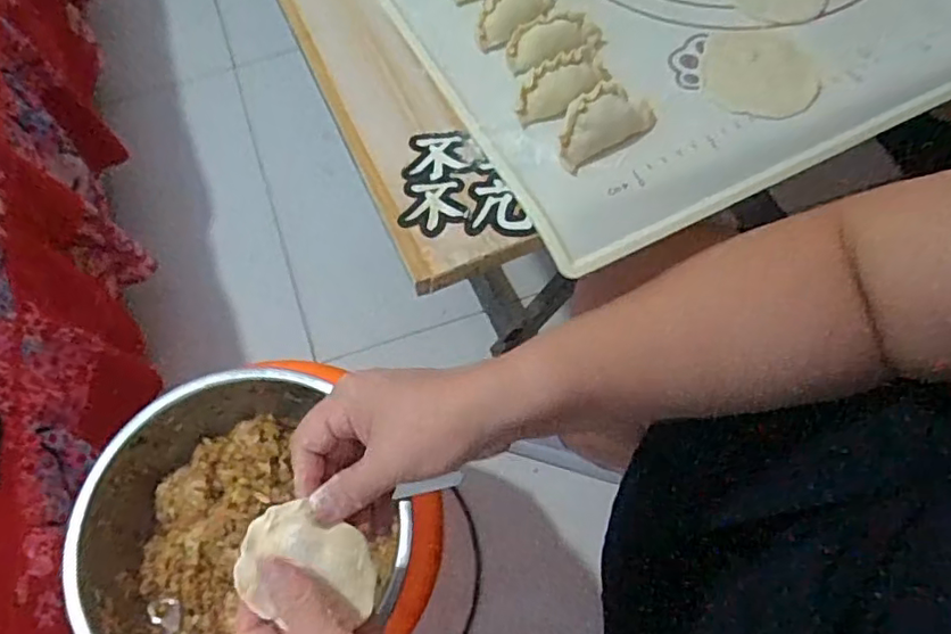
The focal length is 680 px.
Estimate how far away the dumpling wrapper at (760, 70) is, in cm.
40.0
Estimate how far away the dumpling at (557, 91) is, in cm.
39.3
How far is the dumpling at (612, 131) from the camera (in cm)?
37.8
